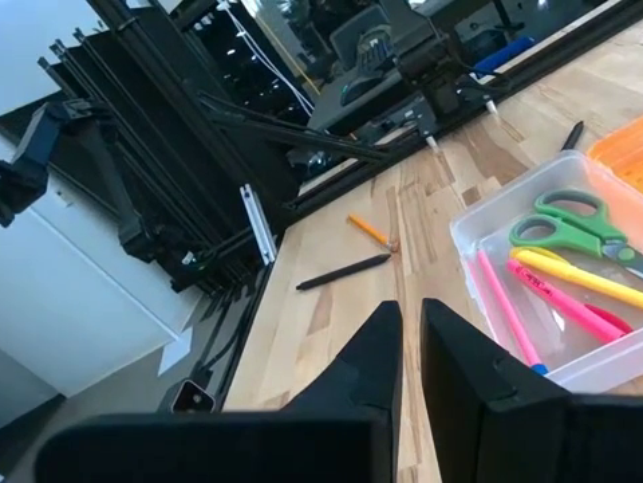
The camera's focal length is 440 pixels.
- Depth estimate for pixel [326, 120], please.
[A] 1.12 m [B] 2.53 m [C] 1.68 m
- A
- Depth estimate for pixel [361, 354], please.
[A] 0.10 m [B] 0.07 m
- B
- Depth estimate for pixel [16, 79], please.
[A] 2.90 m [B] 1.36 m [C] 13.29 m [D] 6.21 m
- A
